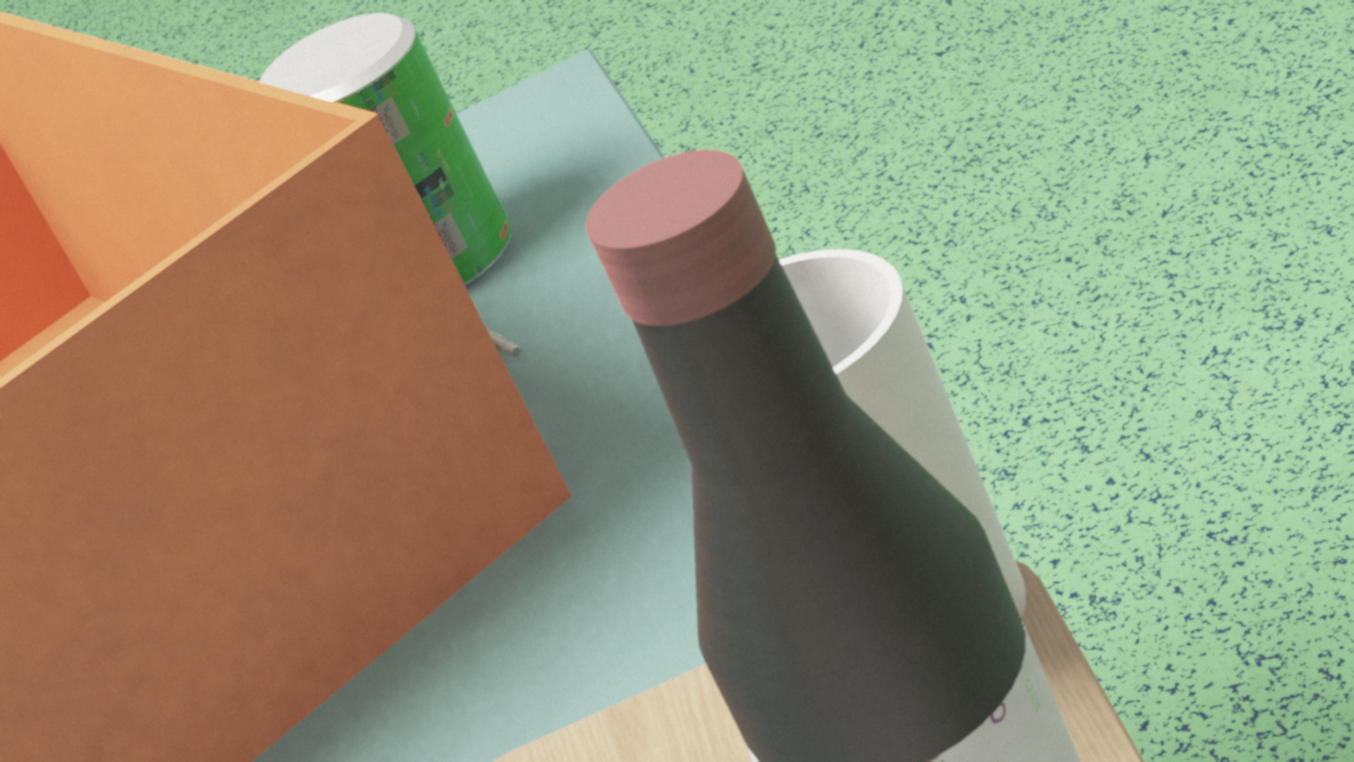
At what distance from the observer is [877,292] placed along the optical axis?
711mm

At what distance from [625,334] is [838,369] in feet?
1.430

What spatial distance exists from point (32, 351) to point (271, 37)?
79.82 inches

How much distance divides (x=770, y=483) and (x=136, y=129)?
2.190ft

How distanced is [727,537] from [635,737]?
0.831 ft

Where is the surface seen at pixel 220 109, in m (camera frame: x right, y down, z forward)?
(-0.170, -0.101, 1.028)

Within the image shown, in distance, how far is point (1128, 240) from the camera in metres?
2.197

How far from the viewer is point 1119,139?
232.9 centimetres

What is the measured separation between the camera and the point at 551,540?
1000 millimetres

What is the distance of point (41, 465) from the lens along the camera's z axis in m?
0.886

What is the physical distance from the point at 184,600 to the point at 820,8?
6.274ft

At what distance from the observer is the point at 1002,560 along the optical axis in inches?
28.49

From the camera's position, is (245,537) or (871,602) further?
(245,537)

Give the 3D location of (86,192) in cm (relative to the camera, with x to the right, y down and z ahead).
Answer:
(-26.1, -8.3, 122.1)

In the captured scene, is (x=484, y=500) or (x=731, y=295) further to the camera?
(x=484, y=500)

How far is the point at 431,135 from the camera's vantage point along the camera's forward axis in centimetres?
115.3

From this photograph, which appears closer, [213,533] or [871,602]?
[871,602]

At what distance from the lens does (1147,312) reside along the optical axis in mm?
2103

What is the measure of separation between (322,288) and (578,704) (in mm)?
165

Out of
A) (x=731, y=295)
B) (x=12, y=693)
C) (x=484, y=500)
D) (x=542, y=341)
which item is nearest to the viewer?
(x=731, y=295)

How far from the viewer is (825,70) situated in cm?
264.6

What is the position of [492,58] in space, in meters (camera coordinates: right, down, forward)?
(-0.199, -0.348, 2.973)

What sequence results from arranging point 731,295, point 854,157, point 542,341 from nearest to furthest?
point 731,295 → point 542,341 → point 854,157
